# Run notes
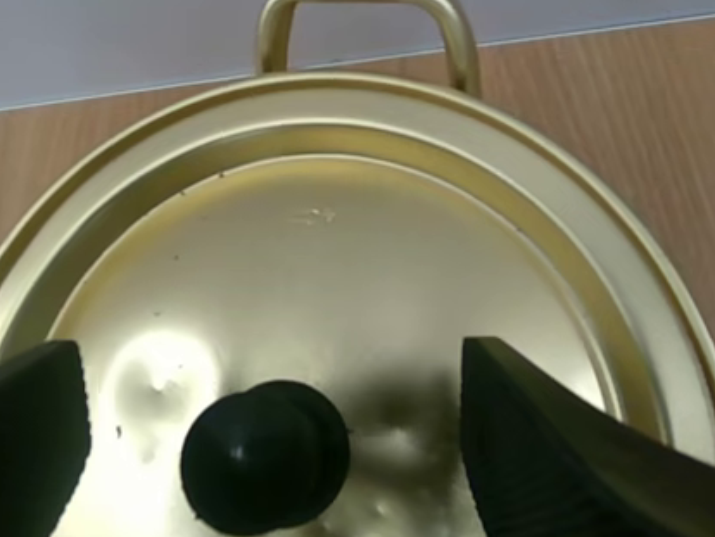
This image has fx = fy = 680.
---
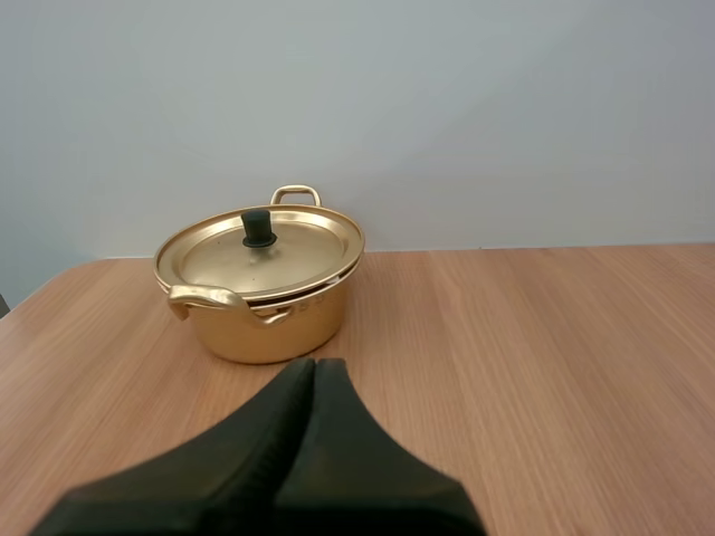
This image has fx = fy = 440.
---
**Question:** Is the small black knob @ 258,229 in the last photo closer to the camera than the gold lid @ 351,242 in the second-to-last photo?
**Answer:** no

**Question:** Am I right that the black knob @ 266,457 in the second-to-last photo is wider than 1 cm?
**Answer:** yes

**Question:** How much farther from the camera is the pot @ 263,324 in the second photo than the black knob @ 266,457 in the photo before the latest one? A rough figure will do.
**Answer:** 19 cm

